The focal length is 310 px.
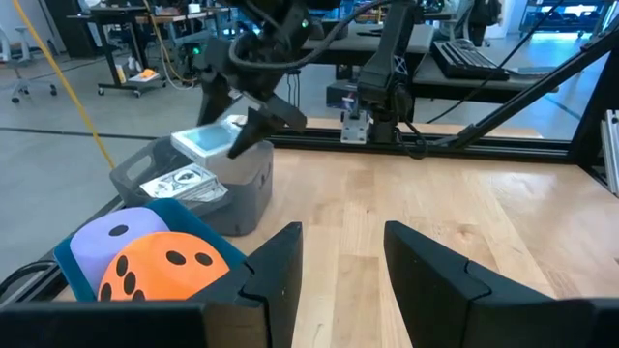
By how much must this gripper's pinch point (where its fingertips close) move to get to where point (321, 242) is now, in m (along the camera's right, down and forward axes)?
(0.002, 0.066, 0.298)

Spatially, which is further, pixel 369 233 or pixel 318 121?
pixel 318 121

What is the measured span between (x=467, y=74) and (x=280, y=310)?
91.6 centimetres

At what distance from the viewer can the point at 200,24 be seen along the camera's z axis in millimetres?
4886

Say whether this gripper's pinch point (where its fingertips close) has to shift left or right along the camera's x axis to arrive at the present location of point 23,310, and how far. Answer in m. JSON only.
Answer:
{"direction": "left", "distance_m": 0.043}

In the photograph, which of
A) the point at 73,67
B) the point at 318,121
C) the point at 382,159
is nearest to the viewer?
the point at 382,159

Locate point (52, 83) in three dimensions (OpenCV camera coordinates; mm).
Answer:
(-3492, -1259, 4171)

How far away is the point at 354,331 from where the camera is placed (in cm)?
30.0

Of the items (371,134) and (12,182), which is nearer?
(371,134)

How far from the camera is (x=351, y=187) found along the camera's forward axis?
1.706ft

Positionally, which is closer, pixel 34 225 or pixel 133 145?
pixel 34 225

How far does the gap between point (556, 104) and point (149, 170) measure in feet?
13.18

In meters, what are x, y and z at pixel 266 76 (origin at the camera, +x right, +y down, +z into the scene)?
(-0.055, -0.120, 0.376)

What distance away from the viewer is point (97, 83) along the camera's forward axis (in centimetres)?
430.3

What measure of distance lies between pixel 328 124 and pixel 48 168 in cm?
262.3

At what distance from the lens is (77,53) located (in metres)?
5.01

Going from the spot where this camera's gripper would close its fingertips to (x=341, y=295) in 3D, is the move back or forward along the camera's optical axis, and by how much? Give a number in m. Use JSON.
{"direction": "forward", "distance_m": 0.226}

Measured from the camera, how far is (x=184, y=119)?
3099mm

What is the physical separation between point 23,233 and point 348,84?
2.88 metres

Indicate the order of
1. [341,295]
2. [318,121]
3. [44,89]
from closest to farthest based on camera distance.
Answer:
[341,295], [318,121], [44,89]

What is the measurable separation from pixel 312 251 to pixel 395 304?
11.5 centimetres

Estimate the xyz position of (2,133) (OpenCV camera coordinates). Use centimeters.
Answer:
(-294.5, -41.1, 295.3)

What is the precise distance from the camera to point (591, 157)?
1.815 feet

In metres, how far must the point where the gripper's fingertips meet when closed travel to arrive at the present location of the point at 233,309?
0.07

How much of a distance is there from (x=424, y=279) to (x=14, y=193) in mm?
2844

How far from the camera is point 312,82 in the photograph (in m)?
3.69

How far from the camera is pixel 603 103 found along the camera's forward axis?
1.699ft
